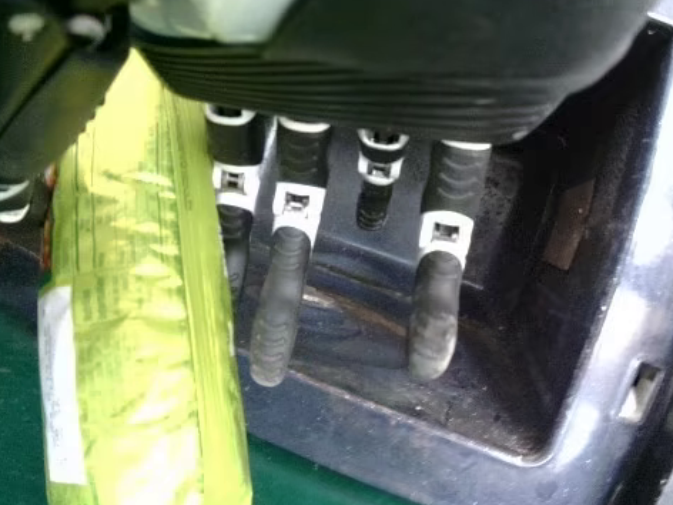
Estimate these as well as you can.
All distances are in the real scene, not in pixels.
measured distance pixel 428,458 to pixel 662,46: 201 millimetres
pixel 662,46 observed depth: 183 millimetres
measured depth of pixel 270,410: 222 millimetres
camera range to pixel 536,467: 193 millimetres
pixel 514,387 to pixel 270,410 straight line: 148 millimetres
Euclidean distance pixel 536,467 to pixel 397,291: 304 millimetres
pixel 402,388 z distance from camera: 246 millimetres
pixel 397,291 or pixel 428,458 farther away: Pixel 397,291
